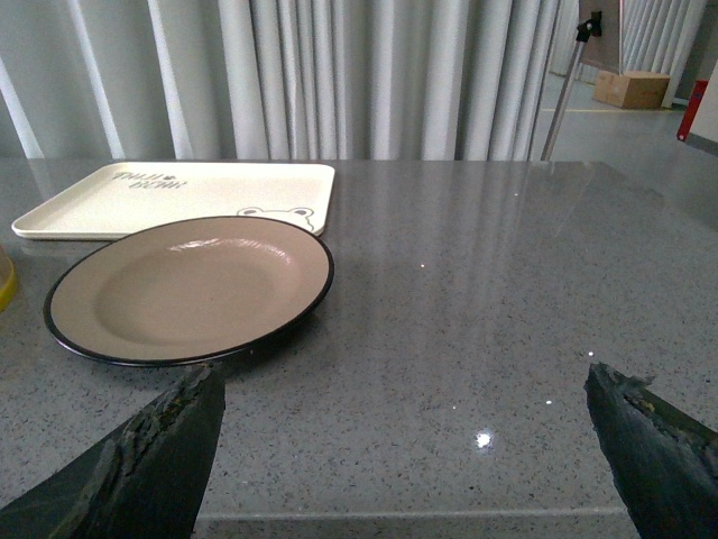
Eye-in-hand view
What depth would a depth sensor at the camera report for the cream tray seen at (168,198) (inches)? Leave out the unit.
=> 25.2
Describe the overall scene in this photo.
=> A dark grey speckled tabletop holds a tan plate with a black rim and a cream tray behind it, both on the left side. Dark gripper fingers reach in from the lower left and right edges. Pale grey curtains hang behind the table, and a cardboard box sits in the background at the upper right.
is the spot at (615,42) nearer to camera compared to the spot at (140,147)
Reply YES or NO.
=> NO
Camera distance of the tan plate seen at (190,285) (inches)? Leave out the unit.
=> 15.9
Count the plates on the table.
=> There is one plate on the table.
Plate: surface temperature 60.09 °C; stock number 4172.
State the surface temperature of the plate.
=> The plate's surface temperature is 60.09 °C.
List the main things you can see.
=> There is a plate, a tray, part of a yellowish object at the left edge, two dark gripper fingers, a speckled tabletop, curtains, a metal stand or pole and a cardboard box.
